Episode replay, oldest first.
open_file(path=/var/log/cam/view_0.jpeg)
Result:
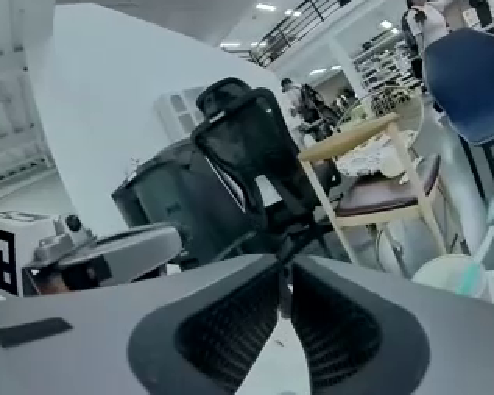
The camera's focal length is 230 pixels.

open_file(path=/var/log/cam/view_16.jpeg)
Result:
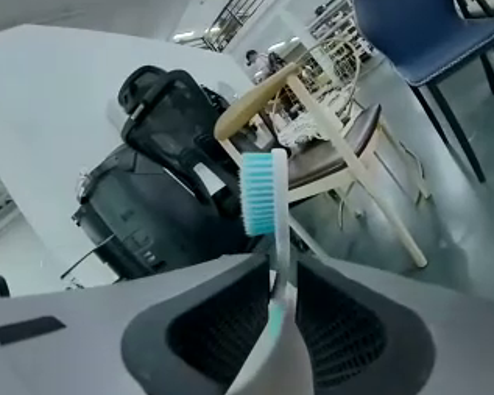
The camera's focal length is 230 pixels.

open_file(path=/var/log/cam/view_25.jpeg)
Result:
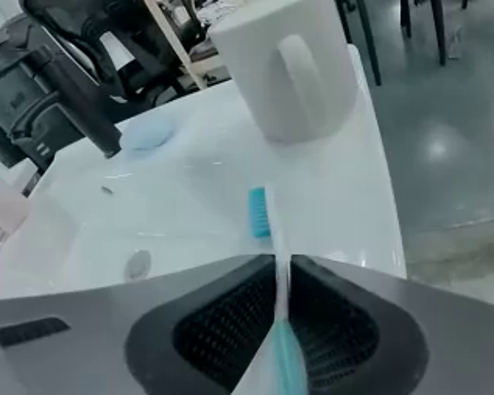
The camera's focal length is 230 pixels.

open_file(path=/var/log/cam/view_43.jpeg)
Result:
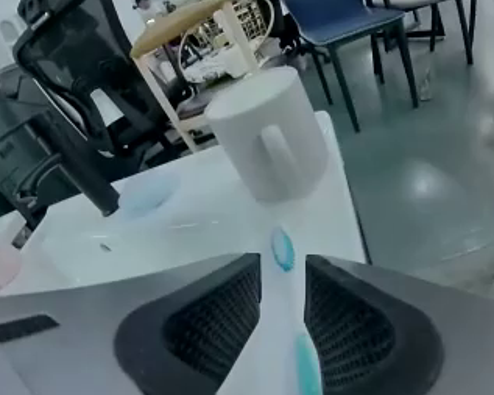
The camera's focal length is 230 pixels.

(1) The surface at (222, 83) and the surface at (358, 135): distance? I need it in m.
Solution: 0.62 meters
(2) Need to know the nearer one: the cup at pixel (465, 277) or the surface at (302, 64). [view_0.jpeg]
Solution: the cup at pixel (465, 277)
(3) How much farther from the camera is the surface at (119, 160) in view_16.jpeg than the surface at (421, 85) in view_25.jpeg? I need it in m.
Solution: 0.67 meters
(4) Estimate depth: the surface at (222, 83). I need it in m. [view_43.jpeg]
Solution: 0.83 meters
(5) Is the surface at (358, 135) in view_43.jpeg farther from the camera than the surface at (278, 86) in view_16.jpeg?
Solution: yes
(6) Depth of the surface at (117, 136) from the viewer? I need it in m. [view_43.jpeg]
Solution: 1.01 meters
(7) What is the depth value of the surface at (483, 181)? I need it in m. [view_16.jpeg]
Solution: 0.57 meters
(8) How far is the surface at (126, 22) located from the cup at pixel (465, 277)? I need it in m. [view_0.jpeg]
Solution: 4.13 meters
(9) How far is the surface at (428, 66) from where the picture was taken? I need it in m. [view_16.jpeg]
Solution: 0.54 meters
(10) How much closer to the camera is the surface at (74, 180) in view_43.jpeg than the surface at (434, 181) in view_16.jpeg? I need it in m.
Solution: 0.45 meters
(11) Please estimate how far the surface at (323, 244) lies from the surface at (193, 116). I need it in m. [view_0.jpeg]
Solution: 2.33 meters
